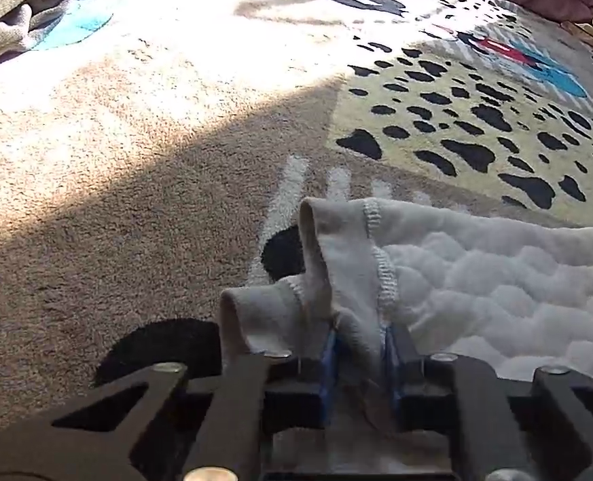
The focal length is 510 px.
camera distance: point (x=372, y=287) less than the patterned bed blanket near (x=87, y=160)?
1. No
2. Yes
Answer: 2. Yes
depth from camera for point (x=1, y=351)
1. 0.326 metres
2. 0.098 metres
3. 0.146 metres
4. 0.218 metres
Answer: 3. 0.146 metres
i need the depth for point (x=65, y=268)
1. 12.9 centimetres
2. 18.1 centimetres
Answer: 2. 18.1 centimetres
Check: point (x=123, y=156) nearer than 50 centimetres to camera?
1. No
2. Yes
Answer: 2. Yes
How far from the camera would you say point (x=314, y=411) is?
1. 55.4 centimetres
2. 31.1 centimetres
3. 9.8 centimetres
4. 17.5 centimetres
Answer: 3. 9.8 centimetres
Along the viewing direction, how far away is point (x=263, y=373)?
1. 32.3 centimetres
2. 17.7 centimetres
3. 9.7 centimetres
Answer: 3. 9.7 centimetres
